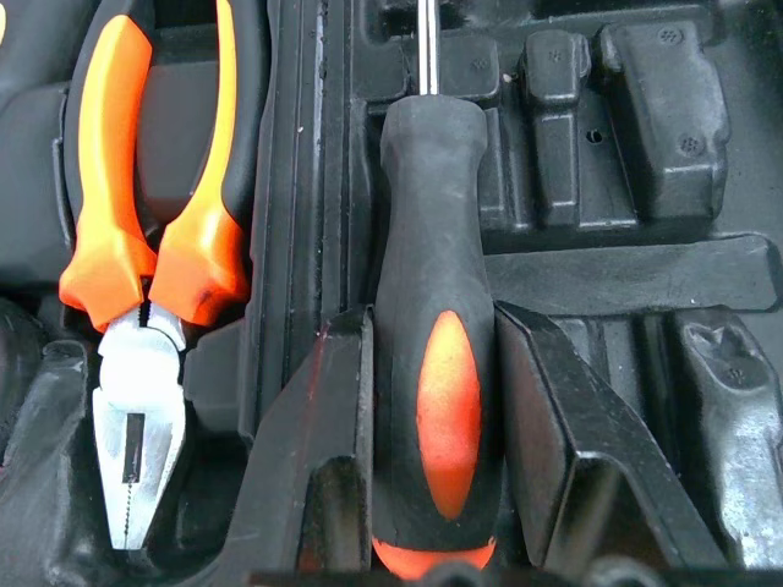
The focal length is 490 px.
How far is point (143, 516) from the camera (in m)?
0.096
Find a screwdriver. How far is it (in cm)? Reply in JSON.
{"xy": [432, 366], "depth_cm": 7.5}
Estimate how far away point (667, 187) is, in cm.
10.3
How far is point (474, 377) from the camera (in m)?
0.076
